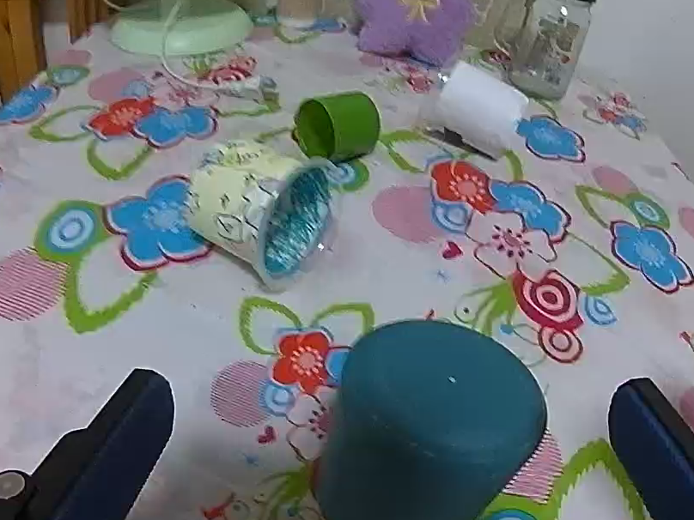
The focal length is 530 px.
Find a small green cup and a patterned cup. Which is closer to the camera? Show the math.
Small green cup: at (340, 127), depth ≈ 38.1 cm
Patterned cup: at (263, 217), depth ≈ 26.7 cm
Compare the depths: 26.7 < 38.1
Closer to the camera: patterned cup
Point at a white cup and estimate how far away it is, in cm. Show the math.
Position in the image: (477, 110)
Opposite edges: (441, 87), (518, 130)
Apparent size = √((518 - 441)² + (130 - 87)²) = 88 px
Actual size ≈ 7.4 cm
Depth = focal length · actual size / apparent size = 530 · 7.4 / 88 = 44.6 cm
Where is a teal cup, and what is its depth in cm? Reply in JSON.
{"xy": [426, 449], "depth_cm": 13.2}
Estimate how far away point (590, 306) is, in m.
0.336
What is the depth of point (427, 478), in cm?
13.6
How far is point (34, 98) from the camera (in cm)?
41.7
